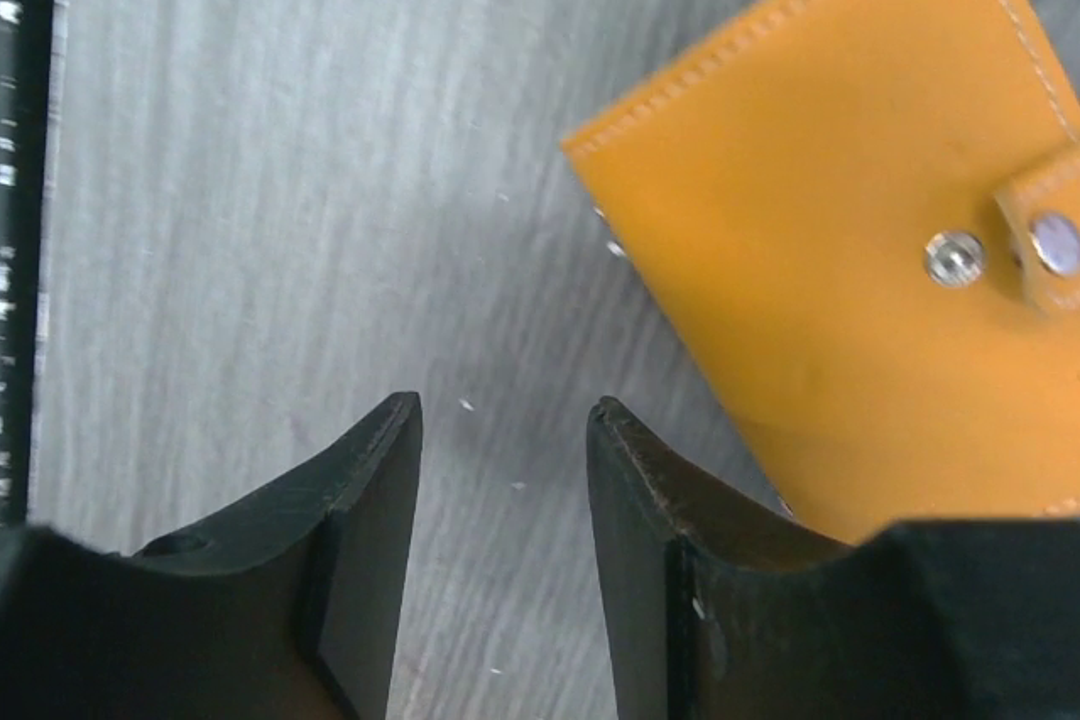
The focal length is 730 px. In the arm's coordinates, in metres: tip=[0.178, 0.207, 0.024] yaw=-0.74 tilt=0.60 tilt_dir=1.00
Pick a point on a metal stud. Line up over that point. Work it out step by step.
Metal stud: pixel (952, 250)
Where the gripper would land: (508, 382)
Error right in the image ≈ 0.075 m
Error up in the image ≈ 0.038 m
Image right, in the arm's axes = (cos(yaw), sin(yaw)) = (cos(-0.74), sin(-0.74)) = (0.738, -0.674)
Image up, in the arm's axes = (-sin(yaw), cos(yaw)) = (0.674, 0.738)
Move = error right × image right + error up × image up = 0.075 × (0.738, -0.674) + 0.038 × (0.674, 0.738) = (0.081, -0.023) m
Goal = tip + move = (0.178, 0.207) + (0.081, -0.023) = (0.259, 0.184) m
Distance to move = √(0.081² + (-0.023)²) = 0.084 m
Lined up to begin with (within 0.02 m)? 0.084 ≥ 0.02, so no
